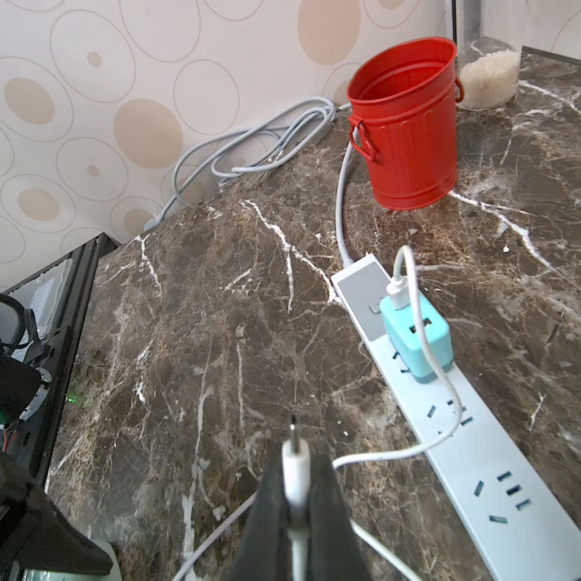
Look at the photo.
Prompt: Would a line sliding down from the top of the photo reach the teal charger before the power strip?
A) yes
B) no
Response: A

Prompt: If the power strip and the teal charger were packed into a tray keeping their left-to-right order from the photo, which end would the power strip go in, left or right?
A) right
B) left
Response: A

Prompt: To protect a centred gripper from the power strip, on which side should a bumper pad go, left or right?
A) right
B) left
Response: A

Prompt: Which half of the photo, right or left, would you crop off to keep the teal charger?
A) right
B) left
Response: B

Prompt: If you cropped rows off the top of the photo one at a time, which of the teal charger or the power strip would disappear first?
A) the power strip
B) the teal charger
Response: B

Prompt: Which side edge, right or left, could the red bucket at (404, 168) reach with the shorter sideways trip?
A) right
B) left
Response: A

